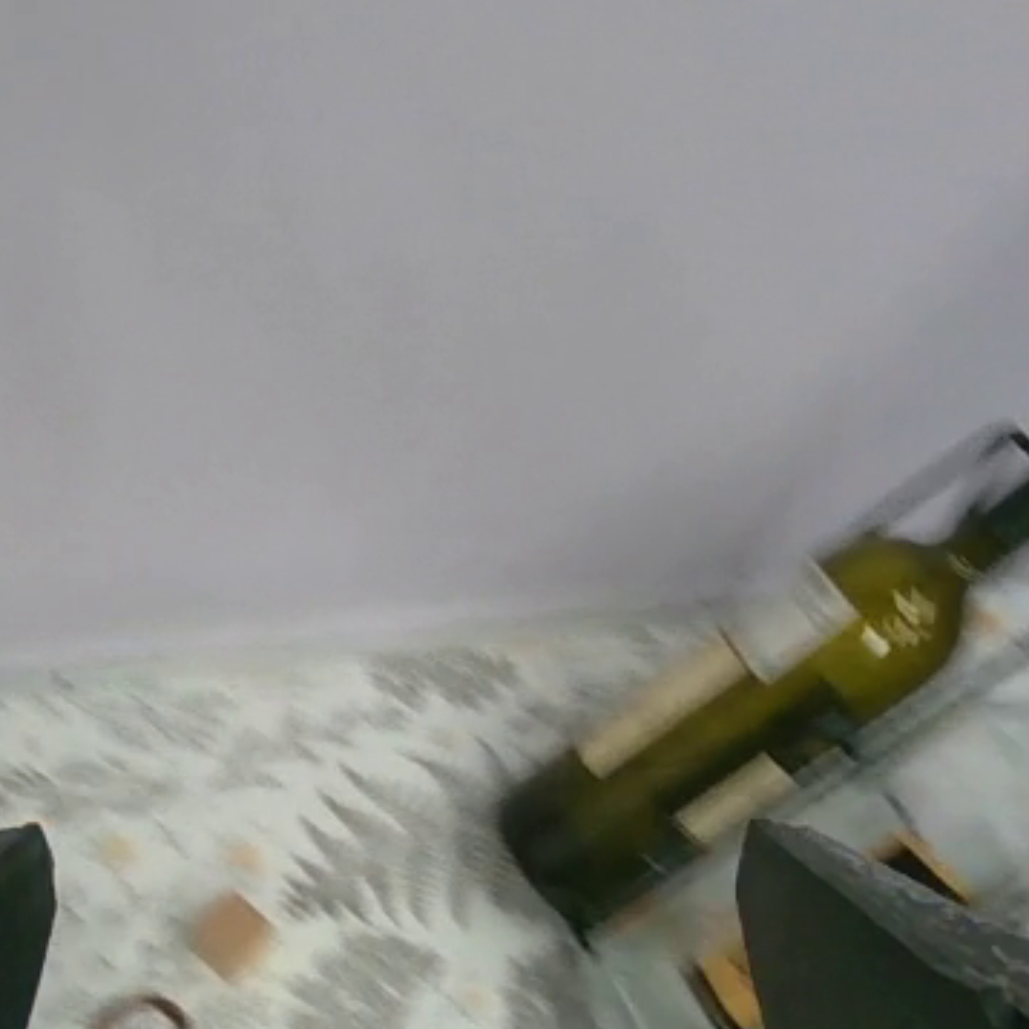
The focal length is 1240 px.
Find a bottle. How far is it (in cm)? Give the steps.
Pixel: (832, 651)
Endpoints: (777, 599), (873, 721)
Span in the image = √((873 − 777)² + (721 − 599)²) = 155 px
Real span ≈ 6.2 cm
Depth = focal length × real span / span in the image = 1240 × 6.2 / 155 = 49.6 cm
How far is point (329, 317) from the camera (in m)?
0.500
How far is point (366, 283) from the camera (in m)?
0.490
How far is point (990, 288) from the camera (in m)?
0.585
